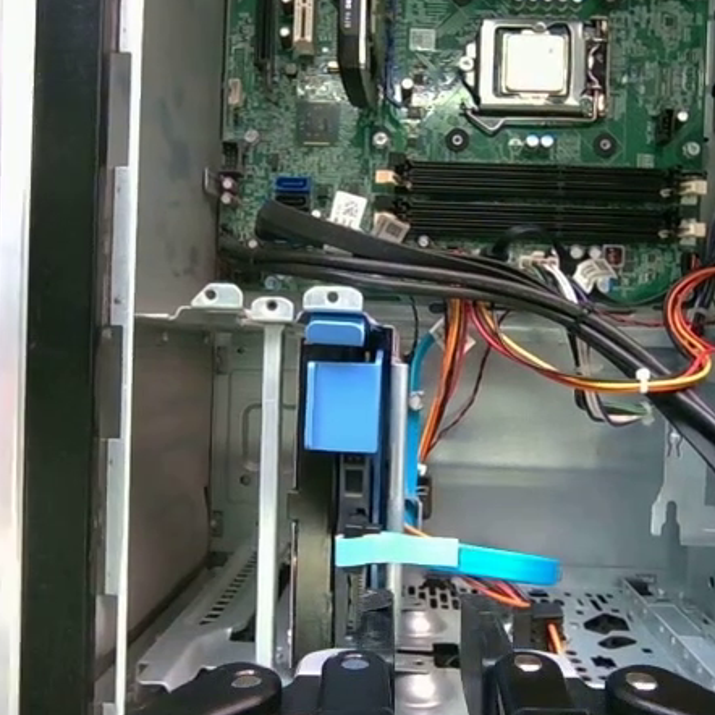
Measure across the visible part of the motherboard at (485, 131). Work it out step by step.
True size ≈ 24.5 cm
Edge pixels: (223, 125), (702, 137)
Size in the image = √((702 - 223)² + (137 - 125)²) = 479 px
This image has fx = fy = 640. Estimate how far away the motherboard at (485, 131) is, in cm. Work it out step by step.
Depth = focal length · true size / size in the image = 640 · 24.5 / 479 = 32.7 cm
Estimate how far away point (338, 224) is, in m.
0.258
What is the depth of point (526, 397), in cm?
34.4
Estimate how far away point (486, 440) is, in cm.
34.3
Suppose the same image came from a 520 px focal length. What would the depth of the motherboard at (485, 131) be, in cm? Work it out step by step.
Depth = focal length · true size / size in the image = 520 · 24.5 / 479 = 26.6 cm
